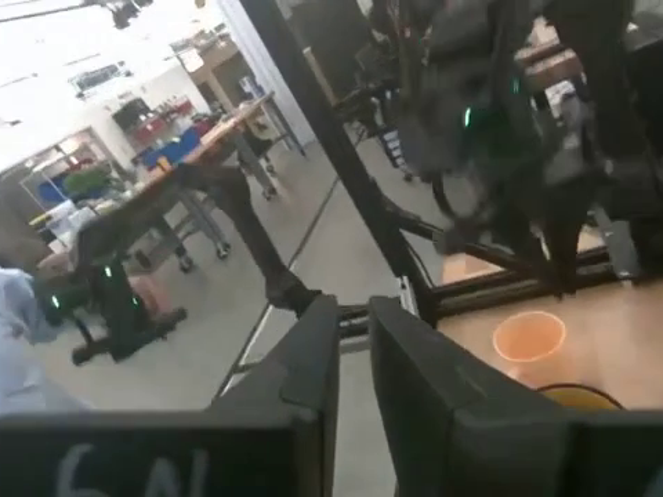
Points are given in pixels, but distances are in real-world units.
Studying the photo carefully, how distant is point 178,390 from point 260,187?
2.551 m

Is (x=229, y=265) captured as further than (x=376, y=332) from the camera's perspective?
Yes

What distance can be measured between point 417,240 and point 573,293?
26.0 centimetres

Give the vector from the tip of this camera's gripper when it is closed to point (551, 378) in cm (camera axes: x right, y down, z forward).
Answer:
(25.7, 13.7, 44.0)

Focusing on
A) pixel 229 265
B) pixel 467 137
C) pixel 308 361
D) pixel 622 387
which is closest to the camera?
pixel 308 361

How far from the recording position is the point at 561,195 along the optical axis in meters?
0.382

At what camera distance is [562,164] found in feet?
1.228

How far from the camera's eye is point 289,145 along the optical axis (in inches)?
201.82

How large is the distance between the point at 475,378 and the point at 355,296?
2600 millimetres

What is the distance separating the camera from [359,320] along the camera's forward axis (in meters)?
0.922

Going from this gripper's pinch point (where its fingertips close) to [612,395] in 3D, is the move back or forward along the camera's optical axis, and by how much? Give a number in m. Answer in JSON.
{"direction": "forward", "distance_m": 0.448}

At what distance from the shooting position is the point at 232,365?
8.948 feet

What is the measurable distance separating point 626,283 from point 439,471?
0.747 meters

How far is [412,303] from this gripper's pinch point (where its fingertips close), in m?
0.707

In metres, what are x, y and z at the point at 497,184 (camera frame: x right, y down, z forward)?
(0.135, -0.052, 0.374)

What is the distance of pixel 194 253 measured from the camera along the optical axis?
184.87 inches

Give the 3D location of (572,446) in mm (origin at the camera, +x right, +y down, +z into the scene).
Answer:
(21, 18, 41)

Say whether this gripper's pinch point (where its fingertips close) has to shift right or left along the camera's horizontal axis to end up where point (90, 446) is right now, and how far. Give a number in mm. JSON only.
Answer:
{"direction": "left", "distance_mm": 24}

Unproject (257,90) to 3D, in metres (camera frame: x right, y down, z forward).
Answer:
(-0.809, -1.724, 4.890)

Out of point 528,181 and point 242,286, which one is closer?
point 528,181

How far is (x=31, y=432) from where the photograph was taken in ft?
0.109

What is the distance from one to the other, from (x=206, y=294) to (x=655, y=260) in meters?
3.594

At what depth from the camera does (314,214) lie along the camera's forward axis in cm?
398.4

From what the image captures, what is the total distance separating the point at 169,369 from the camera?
311.0cm

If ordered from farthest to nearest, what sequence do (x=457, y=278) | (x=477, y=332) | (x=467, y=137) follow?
1. (x=457, y=278)
2. (x=477, y=332)
3. (x=467, y=137)
